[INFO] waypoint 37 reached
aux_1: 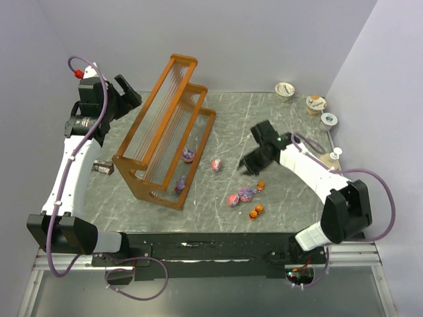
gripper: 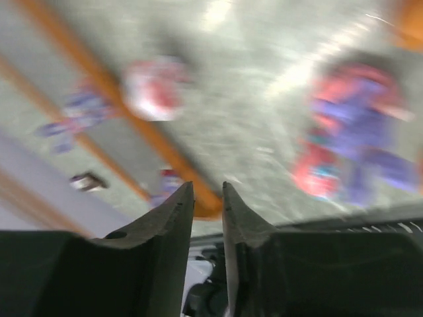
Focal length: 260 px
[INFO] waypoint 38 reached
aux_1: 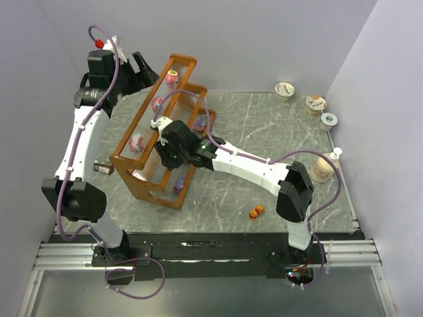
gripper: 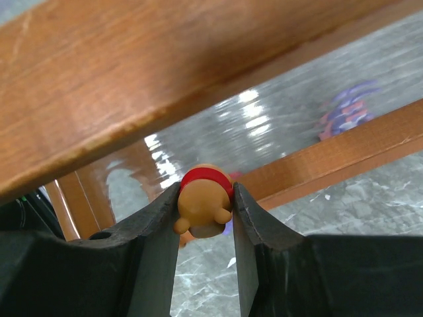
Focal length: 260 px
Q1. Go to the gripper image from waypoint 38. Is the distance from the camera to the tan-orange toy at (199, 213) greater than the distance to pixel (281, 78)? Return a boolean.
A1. false

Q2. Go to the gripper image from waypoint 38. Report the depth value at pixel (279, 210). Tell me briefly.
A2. 31.8 cm from the camera.

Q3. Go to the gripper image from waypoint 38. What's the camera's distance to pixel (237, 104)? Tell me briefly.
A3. Around 31.8 cm.

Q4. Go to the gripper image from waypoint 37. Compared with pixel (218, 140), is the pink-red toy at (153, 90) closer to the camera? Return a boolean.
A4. true

